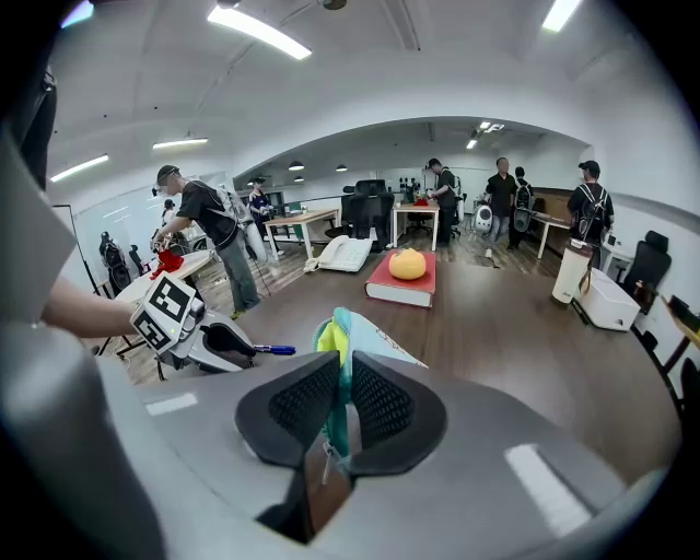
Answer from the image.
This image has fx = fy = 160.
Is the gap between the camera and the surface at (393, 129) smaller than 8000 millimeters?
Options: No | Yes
Yes
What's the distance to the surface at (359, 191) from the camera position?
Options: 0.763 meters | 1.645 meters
1.645 meters
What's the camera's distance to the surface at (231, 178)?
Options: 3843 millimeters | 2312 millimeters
3843 millimeters
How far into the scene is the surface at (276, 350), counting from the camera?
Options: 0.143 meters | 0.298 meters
0.298 meters
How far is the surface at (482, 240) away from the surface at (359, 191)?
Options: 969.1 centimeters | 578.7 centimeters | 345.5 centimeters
345.5 centimeters
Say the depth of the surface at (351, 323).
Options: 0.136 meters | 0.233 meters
0.136 meters
